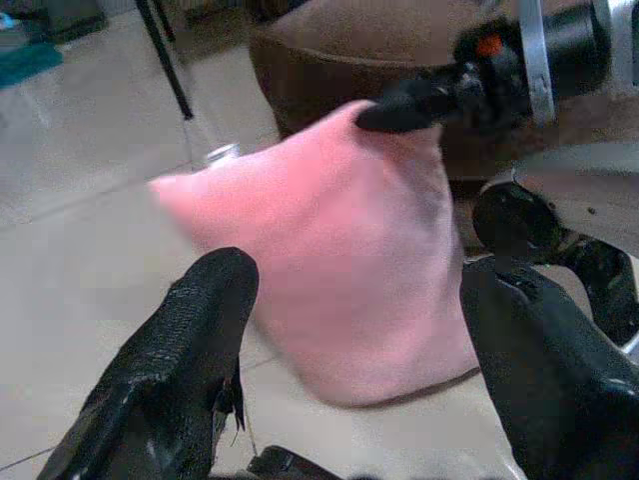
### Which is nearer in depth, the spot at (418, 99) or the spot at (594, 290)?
the spot at (418, 99)

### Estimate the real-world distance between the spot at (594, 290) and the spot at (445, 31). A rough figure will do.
12 inches

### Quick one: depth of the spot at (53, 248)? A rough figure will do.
34 inches

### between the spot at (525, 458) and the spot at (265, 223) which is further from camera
the spot at (265, 223)

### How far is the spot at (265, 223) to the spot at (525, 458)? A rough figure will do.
13 inches

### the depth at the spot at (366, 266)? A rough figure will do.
16 inches

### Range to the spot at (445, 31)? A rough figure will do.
16 inches

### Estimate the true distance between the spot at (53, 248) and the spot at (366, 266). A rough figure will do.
30 inches

